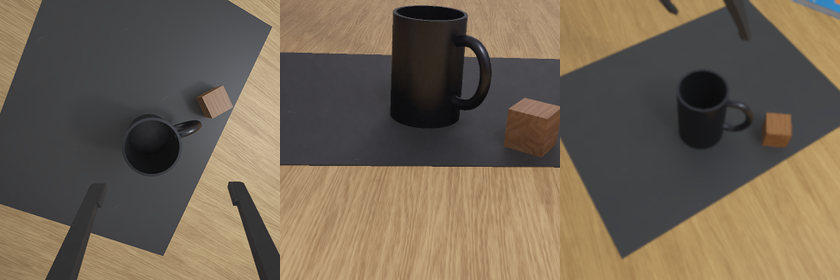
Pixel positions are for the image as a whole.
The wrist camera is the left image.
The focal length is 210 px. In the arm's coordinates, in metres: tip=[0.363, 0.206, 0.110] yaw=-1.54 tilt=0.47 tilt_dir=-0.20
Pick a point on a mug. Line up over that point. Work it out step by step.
Mug: at (155, 144)
Where the gripper would land: (151, 137)
Gap right in the image ≈ 0.006 m
Gap up in the image ≈ -0.010 m
Image right, in the arm's axes = (cos(yaw), sin(yaw)) = (cos(-1.54), sin(-1.54)) = (0.031, -1.000)
Image up, in the arm's axes = (-sin(yaw), cos(yaw)) = (1.000, 0.031)
Move = gap right * image right + gap up * image up = 0.006 * (0.031, -1.000) + (-0.010) * (1.000, 0.031) = (-0.010, -0.006) m
Target = tip + move = (0.363, 0.206) + (-0.010, -0.006) = (0.353, 0.200) m
Distance to move = sqrt((-0.010)^2 + (-0.006)^2) = 0.012 m
Lined up before the move (within 0.02 m)? 0.012 < 0.02, so yes
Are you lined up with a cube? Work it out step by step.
Cube: at (214, 102)
Where the gripper would land: (151, 137)
Gap right in the image ≈ 0.089 m
Gap up in the image ≈ 0.053 m
Image right, in the arm's axes = (cos(yaw), sin(yaw)) = (cos(-1.54), sin(-1.54)) = (0.031, -1.000)
Image up, in the arm's axes = (-sin(yaw), cos(yaw)) = (1.000, 0.031)
Move = gap right * image right + gap up * image up = 0.089 * (0.031, -1.000) + 0.053 * (1.000, 0.031) = (0.056, -0.087) m
Target = tip + move = (0.363, 0.206) + (0.056, -0.087) = (0.419, 0.119) m
Distance to move = sqrt(0.056^2 + (-0.087)^2) = 0.103 m
Lined up (within 0.02 m)? 0.103 >= 0.02, so no
